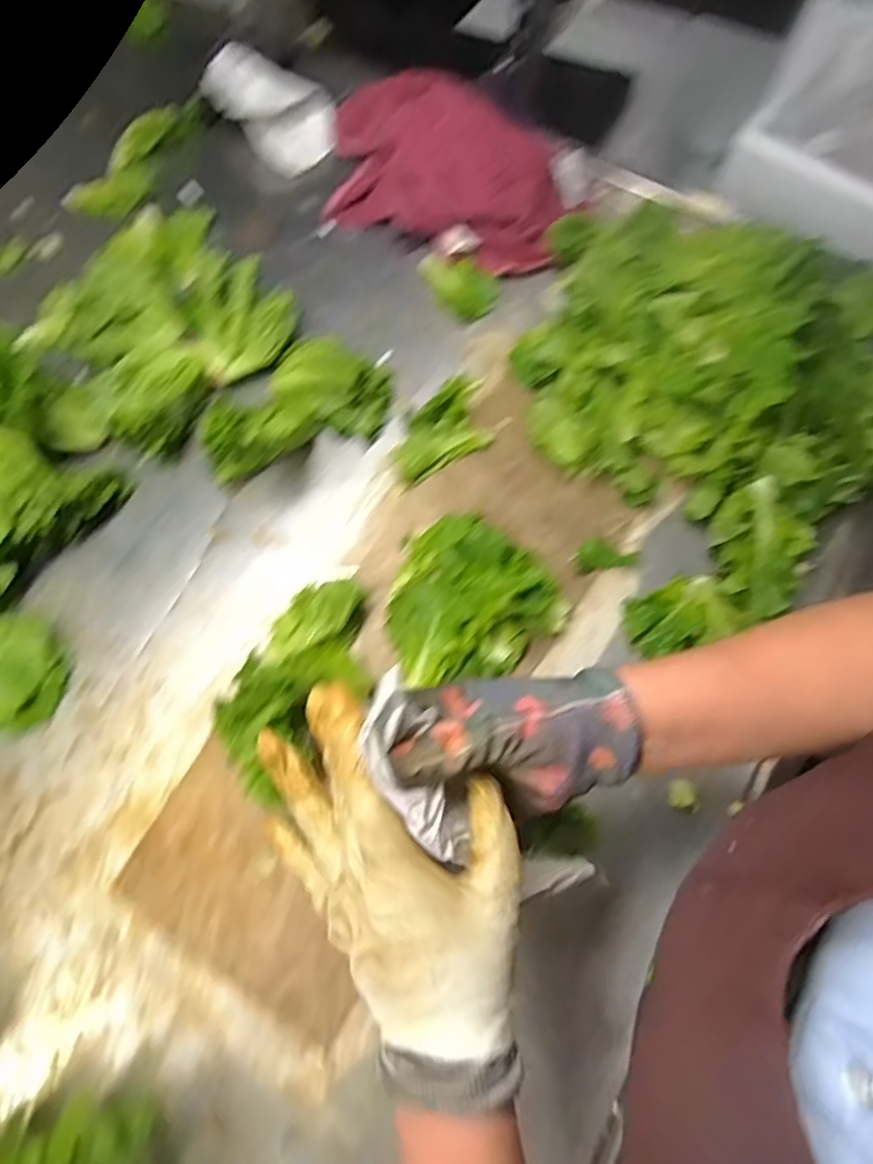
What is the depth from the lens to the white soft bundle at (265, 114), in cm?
67.3
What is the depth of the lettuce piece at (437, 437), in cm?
53.8
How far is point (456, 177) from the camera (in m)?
0.572
